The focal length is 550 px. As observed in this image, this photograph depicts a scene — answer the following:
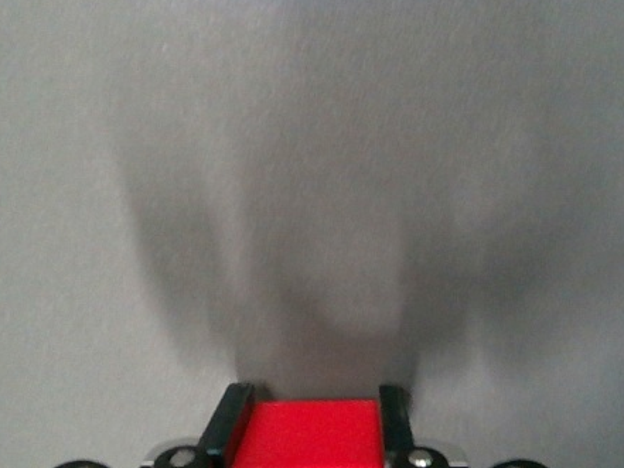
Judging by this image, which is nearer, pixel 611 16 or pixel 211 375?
pixel 611 16

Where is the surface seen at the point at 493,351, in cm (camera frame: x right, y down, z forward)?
(5.0, 3.3, 15.0)

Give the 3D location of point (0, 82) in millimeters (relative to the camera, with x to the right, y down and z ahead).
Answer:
(-83, -40, 149)

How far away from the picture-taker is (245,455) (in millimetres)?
125

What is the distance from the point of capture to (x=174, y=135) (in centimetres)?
14.7

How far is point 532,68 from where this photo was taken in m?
0.14

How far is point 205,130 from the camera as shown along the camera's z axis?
14.6 cm

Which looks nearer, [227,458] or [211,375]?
[227,458]

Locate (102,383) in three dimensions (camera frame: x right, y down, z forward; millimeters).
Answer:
(-60, 43, 161)

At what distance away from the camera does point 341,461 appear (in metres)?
0.12

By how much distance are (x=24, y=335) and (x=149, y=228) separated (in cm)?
4.9

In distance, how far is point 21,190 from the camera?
15.3cm

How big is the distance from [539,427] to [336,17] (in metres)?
0.13

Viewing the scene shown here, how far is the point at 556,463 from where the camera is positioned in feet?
0.51

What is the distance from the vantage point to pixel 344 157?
145 millimetres

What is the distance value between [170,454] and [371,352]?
0.195ft

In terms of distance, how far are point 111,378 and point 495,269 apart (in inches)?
4.46

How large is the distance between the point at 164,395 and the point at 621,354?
0.13 meters

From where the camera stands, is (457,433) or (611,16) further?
(457,433)

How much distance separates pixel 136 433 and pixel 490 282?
0.11 meters

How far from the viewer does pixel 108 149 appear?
0.490ft
